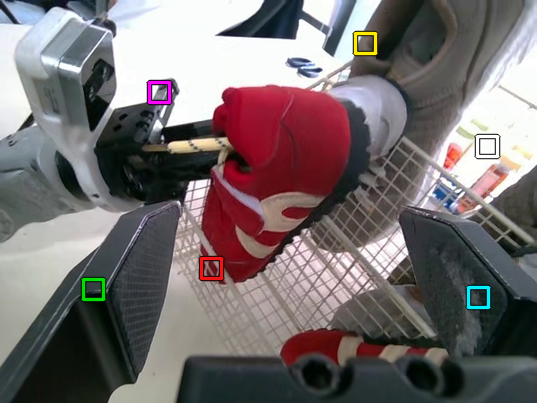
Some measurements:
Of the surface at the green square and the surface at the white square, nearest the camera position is the surface at the green square.
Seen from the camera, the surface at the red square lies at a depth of 8.7 in.
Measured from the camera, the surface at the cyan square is 2.7 in away.
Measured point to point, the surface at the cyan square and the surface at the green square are 3.0 in apart.
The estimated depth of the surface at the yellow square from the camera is 9.0 in.
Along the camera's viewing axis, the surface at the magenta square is 8.4 in out.
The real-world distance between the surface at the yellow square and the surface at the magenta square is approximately 5.7 in.
